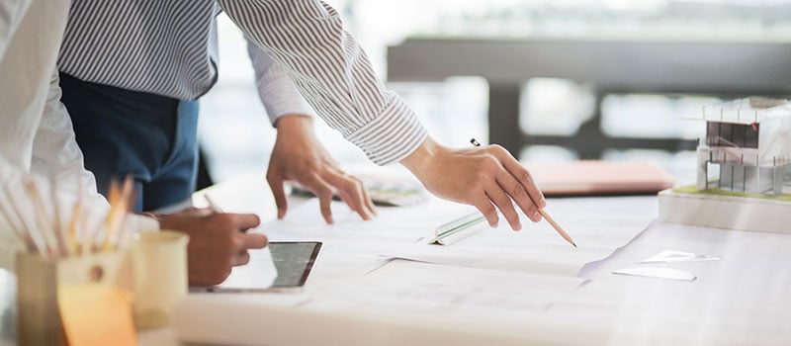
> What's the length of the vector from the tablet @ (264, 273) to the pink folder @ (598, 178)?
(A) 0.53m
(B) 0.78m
B
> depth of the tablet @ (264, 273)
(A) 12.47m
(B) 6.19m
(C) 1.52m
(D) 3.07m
C
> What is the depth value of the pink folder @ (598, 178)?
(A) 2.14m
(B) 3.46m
A
